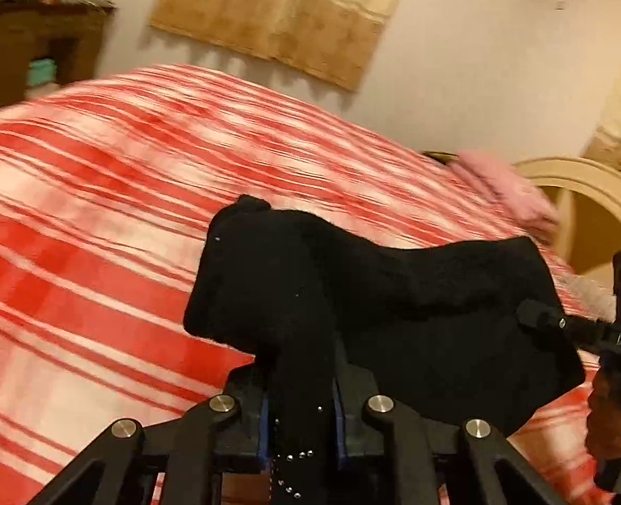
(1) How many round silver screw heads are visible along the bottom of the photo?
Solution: four
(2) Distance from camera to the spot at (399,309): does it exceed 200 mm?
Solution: no
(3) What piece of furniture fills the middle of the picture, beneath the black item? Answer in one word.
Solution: bed
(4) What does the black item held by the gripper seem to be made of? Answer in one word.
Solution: fabric
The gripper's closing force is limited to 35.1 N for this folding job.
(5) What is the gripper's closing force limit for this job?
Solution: 35.1 N
